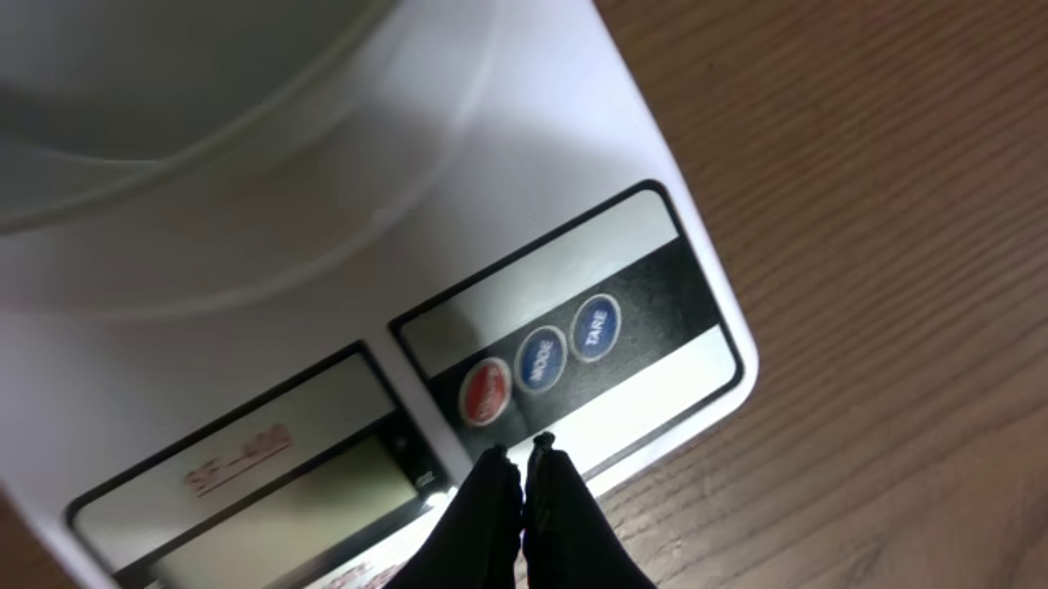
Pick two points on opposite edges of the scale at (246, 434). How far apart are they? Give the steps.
Physical size ≈ 15.2 cm
Edge pixels: (41, 538), (671, 160)
Apparent size = sqrt((671 - 41)^2 + (538 - 160)^2) = 735 px
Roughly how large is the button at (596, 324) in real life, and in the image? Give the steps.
Physical size ≈ 1.5 cm
Edge pixels: (596, 295), (596, 359)
Apparent size = 359 - 295 = 64 px
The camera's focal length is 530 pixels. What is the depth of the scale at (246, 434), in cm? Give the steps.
Distance = focal length * physical size / apparent size = 530 * 15.2 / 735 = 11.0 cm
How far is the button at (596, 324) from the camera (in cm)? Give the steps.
Distance = focal length * physical size / apparent size = 530 * 1.5 / 64 = 12.4 cm
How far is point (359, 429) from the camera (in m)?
0.114
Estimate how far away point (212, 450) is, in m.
0.108
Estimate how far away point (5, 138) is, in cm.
11.7
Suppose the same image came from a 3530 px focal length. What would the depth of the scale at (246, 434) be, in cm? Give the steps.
Distance = focal length * physical size / apparent size = 3530 * 15.2 / 735 = 73.0 cm
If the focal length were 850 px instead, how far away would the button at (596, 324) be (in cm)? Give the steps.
Distance = focal length * physical size / apparent size = 850 * 1.5 / 64 = 19.9 cm
